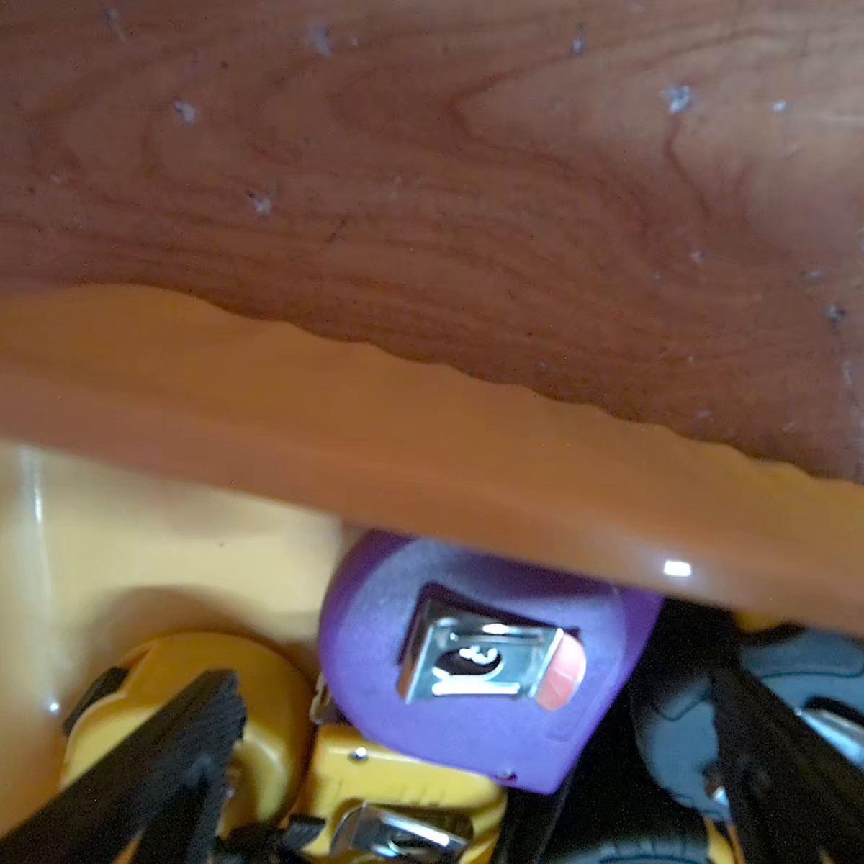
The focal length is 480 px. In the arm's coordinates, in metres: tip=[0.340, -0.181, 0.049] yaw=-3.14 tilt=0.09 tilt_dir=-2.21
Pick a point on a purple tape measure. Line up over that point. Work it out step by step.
Purple tape measure: at (449, 634)
Where the gripper would land: (465, 695)
Error right in the picture ≈ -0.003 m
Error up in the picture ≈ 0.017 m
Picture right, in the arm's axes = (cos(yaw), sin(yaw)) = (cos(-3.14), sin(-3.14)) = (-1.000, -0.002)
Picture up, in the arm's axes = (-sin(yaw), cos(yaw)) = (0.002, -1.000)
Move = error right * picture right + error up * picture up = -0.003 * (-1.000, -0.002) + 0.017 * (0.002, -1.000) = (0.003, -0.017) m
Target = tip + move = (0.340, -0.181) + (0.003, -0.017) = (0.343, -0.198) m
Distance to move = sqrt(0.003^2 + (-0.017)^2) = 0.017 m
Lined up already (within 0.02 m)? 0.017 < 0.02, so yes
